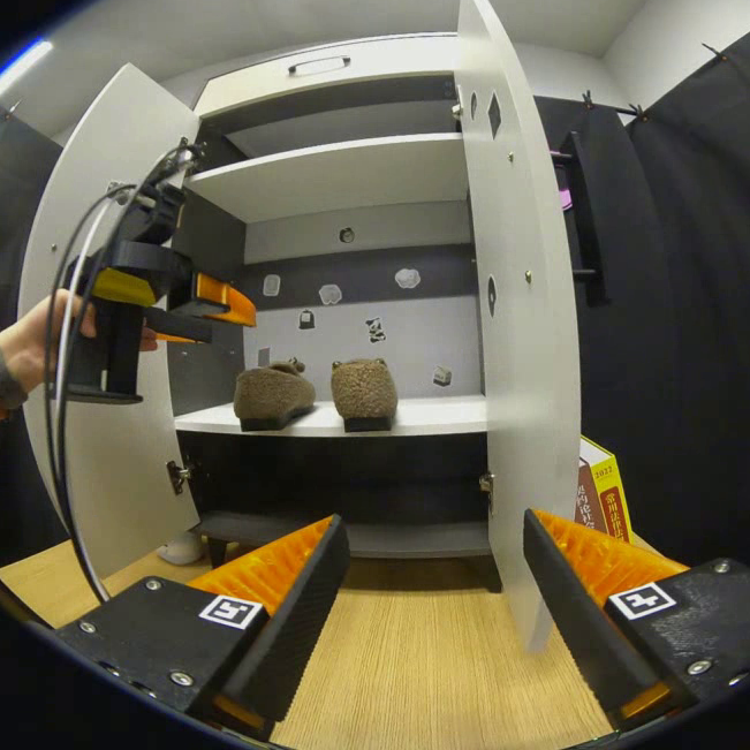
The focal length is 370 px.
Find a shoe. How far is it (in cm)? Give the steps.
Pixel: (364, 394)
Opposite edges: (333, 396), (396, 393)
Span in the image = sqrt((396 - 333)**2 + (396 - 393)**2) = 63 px
True span ~ 7.3 cm
Distance = focal length * true span / span in the image = 370 * 7.3 / 63 = 42.9 cm
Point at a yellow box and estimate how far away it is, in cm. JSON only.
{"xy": [600, 512], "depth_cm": 45.1}
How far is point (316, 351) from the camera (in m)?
0.77
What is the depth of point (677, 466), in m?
0.78
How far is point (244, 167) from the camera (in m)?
0.48
